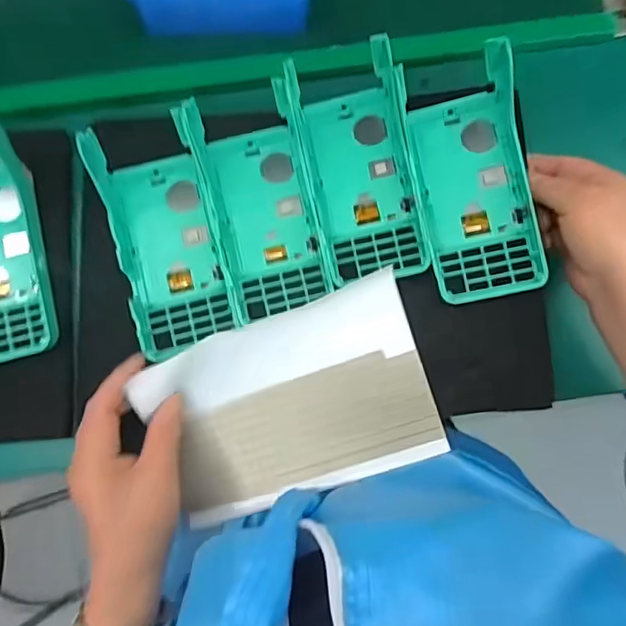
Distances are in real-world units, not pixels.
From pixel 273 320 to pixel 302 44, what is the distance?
0.908 ft

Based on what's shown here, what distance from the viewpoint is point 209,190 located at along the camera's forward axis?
391mm

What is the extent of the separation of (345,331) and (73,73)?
0.310m

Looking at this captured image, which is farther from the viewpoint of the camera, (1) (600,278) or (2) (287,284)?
(2) (287,284)

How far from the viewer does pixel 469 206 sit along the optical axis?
1.254 feet

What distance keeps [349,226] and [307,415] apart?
5.78 inches

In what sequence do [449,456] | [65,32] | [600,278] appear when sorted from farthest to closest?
[65,32]
[449,456]
[600,278]

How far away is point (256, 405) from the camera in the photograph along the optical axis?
1.259 feet

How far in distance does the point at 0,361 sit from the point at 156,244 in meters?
0.143

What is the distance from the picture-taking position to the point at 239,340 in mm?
371

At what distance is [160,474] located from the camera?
33.4 centimetres

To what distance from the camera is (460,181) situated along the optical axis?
1.266 feet

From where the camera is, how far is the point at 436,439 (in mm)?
374

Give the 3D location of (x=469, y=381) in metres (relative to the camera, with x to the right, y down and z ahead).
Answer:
(0.111, 0.048, 0.367)

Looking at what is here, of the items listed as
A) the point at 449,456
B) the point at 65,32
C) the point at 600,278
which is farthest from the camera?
the point at 65,32

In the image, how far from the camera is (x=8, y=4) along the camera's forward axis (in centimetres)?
44.2

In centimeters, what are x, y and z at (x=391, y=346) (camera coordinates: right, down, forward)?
(5.7, 2.5, 37.7)

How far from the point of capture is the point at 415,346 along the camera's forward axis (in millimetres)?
376

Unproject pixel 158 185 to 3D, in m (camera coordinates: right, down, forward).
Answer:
(-0.121, -0.100, 0.409)

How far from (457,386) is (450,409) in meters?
0.018

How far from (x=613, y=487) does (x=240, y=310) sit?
0.487m

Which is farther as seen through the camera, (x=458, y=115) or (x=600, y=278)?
(x=458, y=115)
